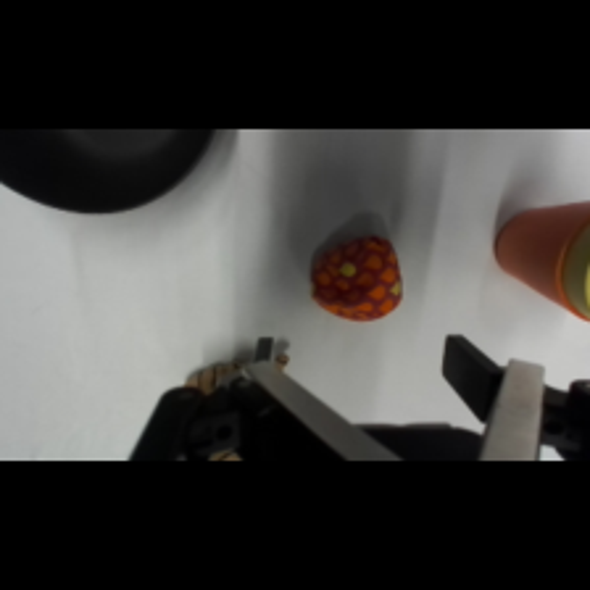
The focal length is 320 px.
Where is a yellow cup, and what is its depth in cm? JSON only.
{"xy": [546, 254], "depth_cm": 21.2}
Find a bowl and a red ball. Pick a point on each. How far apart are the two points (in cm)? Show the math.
Bowl: pixel (98, 169), depth ≈ 24.1 cm
Red ball: pixel (356, 277), depth ≈ 23.7 cm
Gap in the image plane ≈ 21.1 cm
Depth gap = 24.1 - 23.7 = 0.4 cm
Straight-line distance = √(gap in the image plane² + depth gap²) = √(21.1² + 0.4²) = 21.1 cm
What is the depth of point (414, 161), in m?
0.255
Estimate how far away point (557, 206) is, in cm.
23.3
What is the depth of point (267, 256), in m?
0.274
